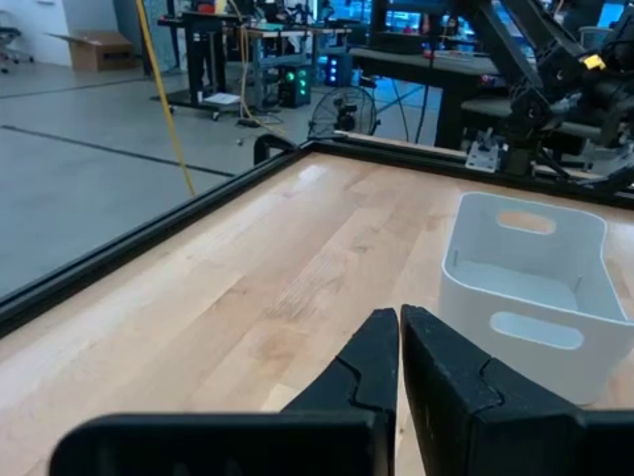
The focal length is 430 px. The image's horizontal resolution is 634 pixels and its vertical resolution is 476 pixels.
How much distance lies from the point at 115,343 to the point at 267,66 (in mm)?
4177

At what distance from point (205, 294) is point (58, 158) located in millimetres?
3112

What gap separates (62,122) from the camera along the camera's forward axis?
3.717 meters

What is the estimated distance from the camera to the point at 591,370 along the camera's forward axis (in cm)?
27.3

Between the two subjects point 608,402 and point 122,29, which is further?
point 122,29

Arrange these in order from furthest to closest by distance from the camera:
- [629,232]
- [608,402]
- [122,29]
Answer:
[122,29] → [629,232] → [608,402]

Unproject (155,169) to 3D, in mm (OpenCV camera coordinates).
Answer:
(-1047, -444, 2896)

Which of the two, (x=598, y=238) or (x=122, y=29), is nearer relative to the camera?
(x=598, y=238)

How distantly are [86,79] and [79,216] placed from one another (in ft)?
12.414

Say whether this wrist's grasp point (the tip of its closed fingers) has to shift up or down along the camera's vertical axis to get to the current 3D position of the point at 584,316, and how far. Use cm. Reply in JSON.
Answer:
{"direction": "down", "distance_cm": 3.0}

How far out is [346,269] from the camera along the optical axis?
44.9cm

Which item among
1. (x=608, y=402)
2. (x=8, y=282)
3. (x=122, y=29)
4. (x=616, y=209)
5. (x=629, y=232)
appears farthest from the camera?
(x=122, y=29)

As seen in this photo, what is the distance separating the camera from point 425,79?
112.0 cm

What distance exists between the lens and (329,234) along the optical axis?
51.4 cm

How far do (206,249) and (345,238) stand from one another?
6.17 inches

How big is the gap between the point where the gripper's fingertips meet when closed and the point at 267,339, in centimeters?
25.6

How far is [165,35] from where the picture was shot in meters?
4.975

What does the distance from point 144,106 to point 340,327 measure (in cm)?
453.3

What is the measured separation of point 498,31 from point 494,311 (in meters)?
0.564

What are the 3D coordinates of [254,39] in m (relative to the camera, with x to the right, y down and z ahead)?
(-0.560, -1.805, 3.951)

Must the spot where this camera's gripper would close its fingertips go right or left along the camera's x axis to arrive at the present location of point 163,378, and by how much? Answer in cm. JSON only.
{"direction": "left", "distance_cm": 12.8}

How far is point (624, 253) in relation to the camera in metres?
0.506

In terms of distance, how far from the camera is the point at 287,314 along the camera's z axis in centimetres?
38.0

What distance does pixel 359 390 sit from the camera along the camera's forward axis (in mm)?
63

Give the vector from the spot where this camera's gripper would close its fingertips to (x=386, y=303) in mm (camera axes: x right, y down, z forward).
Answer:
(46, 41, 290)

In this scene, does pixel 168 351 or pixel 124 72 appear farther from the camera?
pixel 124 72

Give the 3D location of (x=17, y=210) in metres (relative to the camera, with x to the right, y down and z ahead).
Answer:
(-1.506, -0.136, 2.293)
